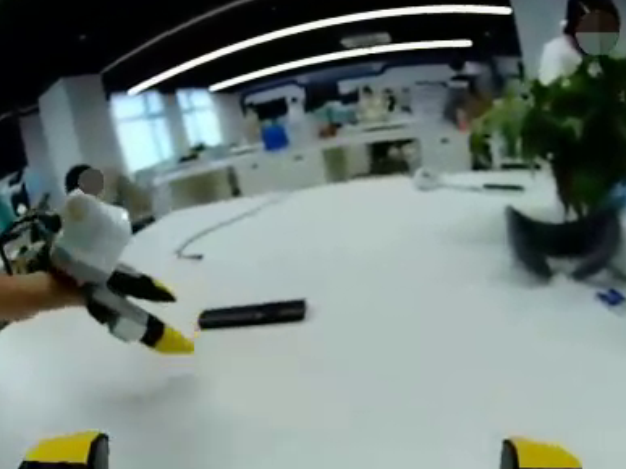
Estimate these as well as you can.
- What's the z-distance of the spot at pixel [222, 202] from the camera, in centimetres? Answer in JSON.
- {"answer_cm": 123}
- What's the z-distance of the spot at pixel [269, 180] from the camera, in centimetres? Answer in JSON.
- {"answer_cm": 262}
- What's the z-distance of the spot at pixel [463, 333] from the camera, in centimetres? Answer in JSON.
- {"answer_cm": 32}
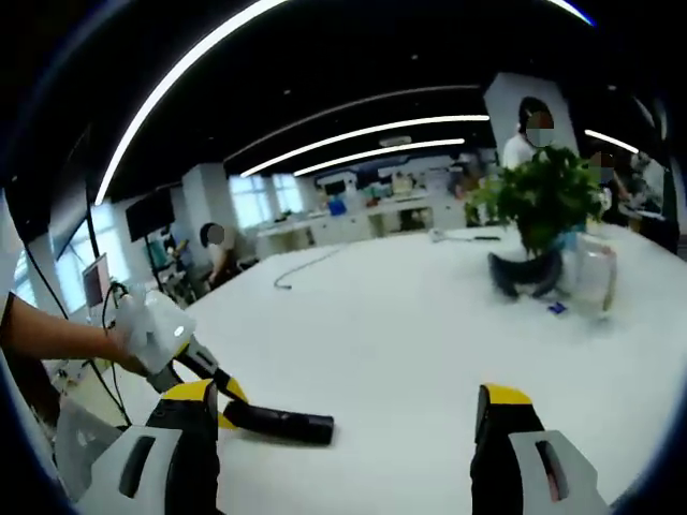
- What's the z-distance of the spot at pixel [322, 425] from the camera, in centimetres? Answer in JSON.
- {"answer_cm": 22}
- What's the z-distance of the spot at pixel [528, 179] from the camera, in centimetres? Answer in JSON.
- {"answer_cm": 33}
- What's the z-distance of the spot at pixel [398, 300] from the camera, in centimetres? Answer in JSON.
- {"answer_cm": 49}
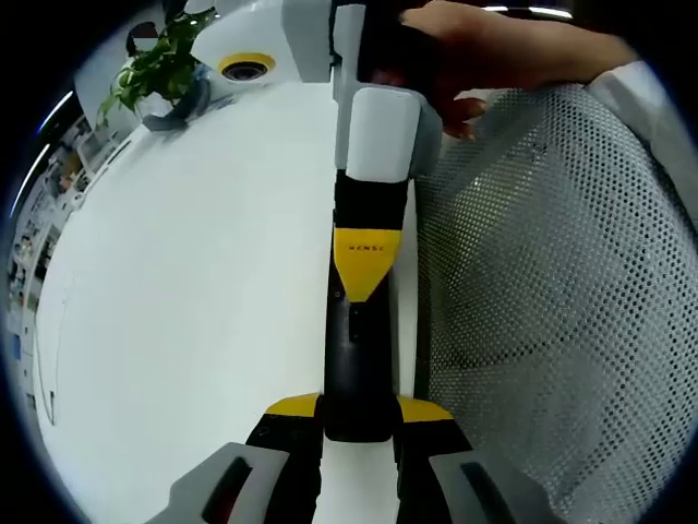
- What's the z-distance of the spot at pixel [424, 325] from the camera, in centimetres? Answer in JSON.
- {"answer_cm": 14}
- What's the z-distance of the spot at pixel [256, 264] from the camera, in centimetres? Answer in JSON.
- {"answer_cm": 16}
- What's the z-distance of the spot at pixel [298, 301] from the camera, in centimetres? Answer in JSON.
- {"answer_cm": 15}
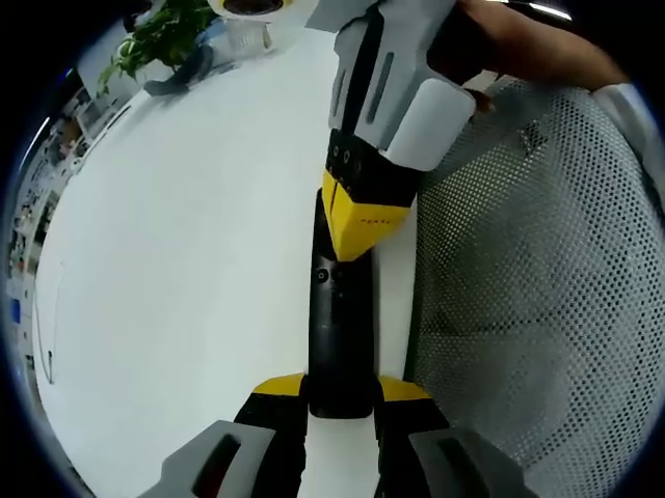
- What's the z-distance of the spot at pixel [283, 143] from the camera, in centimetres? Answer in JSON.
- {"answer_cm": 19}
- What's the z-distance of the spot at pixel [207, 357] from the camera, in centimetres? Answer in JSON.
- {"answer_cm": 13}
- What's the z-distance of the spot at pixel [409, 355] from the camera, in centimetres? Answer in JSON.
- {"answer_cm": 13}
